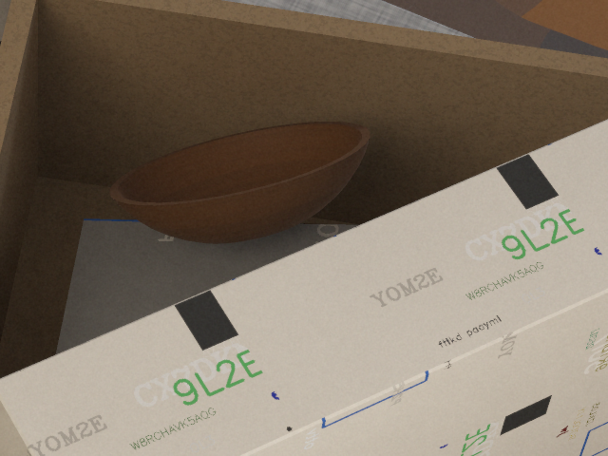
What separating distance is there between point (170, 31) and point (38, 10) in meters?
0.050

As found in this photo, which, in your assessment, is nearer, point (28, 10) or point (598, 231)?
point (598, 231)

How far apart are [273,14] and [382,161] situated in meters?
0.088

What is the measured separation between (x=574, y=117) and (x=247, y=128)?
12.7 cm

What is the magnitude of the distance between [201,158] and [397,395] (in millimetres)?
235

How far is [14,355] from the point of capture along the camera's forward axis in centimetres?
99.2

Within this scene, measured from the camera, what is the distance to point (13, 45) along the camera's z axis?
92.9 cm

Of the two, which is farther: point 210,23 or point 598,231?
point 210,23

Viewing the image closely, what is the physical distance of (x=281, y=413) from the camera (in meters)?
0.744

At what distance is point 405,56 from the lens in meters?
0.949

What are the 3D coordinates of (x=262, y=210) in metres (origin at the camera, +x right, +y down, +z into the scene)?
(-0.014, -0.006, 0.891)

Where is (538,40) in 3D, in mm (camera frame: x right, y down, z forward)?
(186, -149, 2044)

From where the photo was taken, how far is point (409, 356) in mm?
759

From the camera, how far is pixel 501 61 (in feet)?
3.100

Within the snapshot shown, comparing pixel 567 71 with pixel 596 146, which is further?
pixel 567 71

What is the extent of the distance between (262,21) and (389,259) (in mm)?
192

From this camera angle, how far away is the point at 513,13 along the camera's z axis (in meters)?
2.058

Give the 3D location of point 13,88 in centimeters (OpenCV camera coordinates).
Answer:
(-10.4, -5.0, 91.8)

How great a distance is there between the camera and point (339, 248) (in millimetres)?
779

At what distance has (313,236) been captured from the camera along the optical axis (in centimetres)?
94.0

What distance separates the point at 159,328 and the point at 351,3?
38.0 cm
